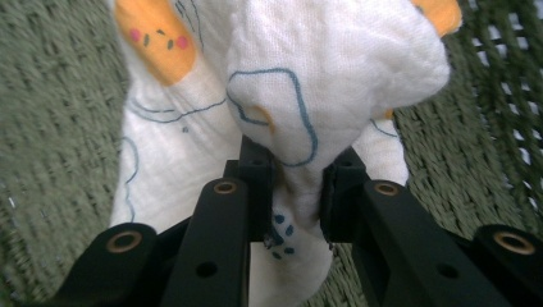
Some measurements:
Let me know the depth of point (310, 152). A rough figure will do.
8cm
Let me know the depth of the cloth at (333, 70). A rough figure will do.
7cm
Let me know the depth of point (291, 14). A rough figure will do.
8cm
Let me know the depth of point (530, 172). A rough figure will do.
13cm
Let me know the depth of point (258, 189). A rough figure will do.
8cm
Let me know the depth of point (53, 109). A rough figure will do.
14cm
